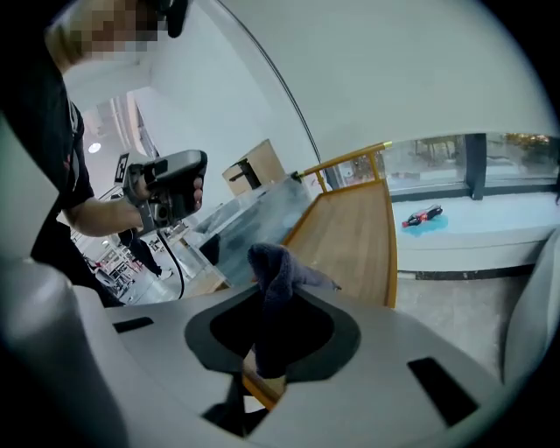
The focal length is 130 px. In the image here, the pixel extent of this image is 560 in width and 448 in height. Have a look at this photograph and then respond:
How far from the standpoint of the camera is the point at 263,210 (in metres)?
0.44

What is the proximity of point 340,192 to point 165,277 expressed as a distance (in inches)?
114.02

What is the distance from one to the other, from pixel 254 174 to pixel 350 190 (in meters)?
0.50

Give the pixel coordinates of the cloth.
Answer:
(276,271)

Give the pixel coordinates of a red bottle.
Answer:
(423,215)

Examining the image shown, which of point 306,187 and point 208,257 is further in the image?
point 306,187

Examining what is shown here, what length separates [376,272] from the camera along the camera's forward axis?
18.9 cm

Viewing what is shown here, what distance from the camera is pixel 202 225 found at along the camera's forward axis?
69.8cm

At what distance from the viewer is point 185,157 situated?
0.15 meters

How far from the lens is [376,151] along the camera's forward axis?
371mm

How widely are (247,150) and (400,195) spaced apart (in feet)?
3.16

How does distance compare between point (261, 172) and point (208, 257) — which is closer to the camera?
point (208, 257)

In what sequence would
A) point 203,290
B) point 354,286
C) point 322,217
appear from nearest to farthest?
point 354,286, point 322,217, point 203,290

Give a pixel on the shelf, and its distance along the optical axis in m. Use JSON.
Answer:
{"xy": [350, 232], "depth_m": 0.311}

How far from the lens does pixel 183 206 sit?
20.3cm

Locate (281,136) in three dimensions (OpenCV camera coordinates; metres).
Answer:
(0.014, -0.388, 0.555)

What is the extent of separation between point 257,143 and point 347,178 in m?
0.84

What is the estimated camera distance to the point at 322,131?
0.63 metres

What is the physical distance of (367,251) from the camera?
9.33 inches

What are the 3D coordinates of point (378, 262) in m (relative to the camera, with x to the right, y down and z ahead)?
(0.185, 0.080, 0.202)
